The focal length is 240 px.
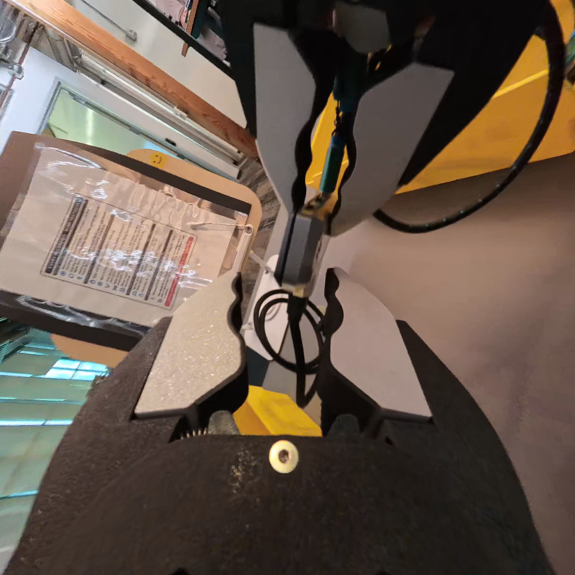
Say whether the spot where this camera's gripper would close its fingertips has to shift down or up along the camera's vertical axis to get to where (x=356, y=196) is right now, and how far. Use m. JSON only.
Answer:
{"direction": "up", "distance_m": 0.036}

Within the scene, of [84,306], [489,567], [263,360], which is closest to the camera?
[489,567]

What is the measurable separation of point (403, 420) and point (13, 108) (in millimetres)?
4572

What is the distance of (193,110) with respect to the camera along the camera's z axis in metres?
2.507

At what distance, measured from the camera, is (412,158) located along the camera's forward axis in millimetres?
97

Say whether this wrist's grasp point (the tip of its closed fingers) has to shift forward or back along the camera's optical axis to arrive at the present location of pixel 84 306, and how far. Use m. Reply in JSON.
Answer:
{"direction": "forward", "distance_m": 0.210}

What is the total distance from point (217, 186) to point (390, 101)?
372 millimetres

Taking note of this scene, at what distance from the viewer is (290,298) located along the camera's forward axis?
0.448ft

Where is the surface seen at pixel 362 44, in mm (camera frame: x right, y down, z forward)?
(30, -98, 97)

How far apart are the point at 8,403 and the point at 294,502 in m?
6.671

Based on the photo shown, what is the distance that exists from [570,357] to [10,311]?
0.611 meters

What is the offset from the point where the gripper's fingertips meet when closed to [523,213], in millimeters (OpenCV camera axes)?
(220, -59, 79)

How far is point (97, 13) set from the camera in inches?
137.54

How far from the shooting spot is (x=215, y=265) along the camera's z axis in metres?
0.396

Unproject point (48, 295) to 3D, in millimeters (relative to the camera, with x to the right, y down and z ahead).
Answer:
(-338, 11, 342)

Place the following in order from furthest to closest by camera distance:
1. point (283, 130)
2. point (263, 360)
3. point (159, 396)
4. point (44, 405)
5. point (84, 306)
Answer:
point (44, 405) > point (263, 360) > point (84, 306) > point (283, 130) > point (159, 396)

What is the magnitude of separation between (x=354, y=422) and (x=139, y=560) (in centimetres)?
4.6

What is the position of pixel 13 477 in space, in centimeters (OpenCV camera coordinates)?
(-335.4, 232.6, 294.8)

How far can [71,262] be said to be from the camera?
350 millimetres

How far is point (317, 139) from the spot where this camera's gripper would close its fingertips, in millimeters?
341

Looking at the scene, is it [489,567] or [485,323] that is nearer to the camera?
[489,567]

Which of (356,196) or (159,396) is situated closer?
(159,396)

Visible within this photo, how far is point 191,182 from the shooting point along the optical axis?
398 mm

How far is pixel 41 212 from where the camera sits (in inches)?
13.44

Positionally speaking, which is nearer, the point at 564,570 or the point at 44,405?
the point at 564,570

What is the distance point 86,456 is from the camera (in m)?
0.052

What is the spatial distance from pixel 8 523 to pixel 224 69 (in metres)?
4.090
